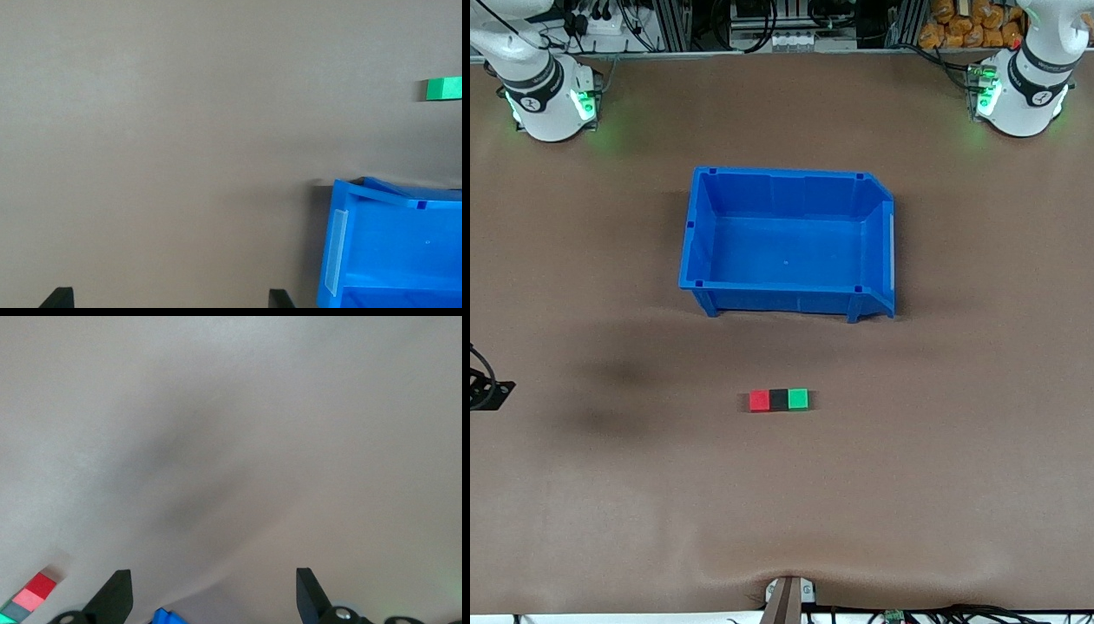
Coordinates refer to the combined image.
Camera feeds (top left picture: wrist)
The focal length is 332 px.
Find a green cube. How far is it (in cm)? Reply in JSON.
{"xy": [444, 88], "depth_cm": 52.3}
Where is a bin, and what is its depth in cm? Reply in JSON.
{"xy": [368, 234], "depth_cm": 61.4}
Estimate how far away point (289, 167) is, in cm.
59.1
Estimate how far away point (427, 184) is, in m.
0.590
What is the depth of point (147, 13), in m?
0.541
